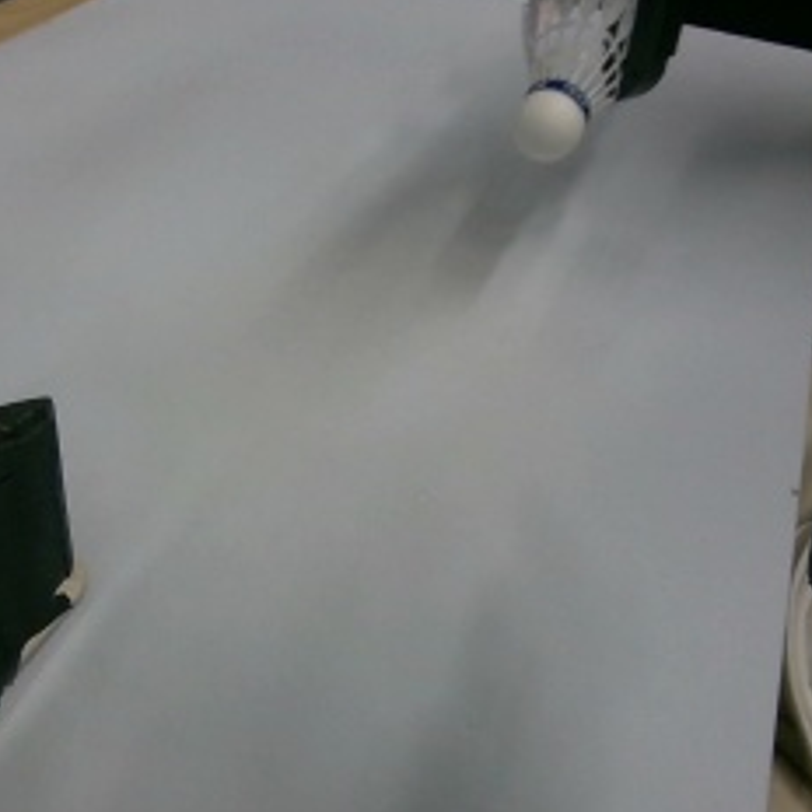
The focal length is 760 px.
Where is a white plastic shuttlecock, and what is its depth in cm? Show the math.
Position in the image: (596, 36)
Edge pixels: (531, 68), (622, 75)
Size in pixels = sqrt((622 - 531)^2 + (75 - 68)^2) = 91 px
Physical size ≈ 3.6 cm
Depth = focal length * physical size / size in pixels = 760 * 3.6 / 91 = 30.1 cm
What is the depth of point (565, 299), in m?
0.326
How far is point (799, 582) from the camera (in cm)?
28.8
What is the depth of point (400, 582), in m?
0.228
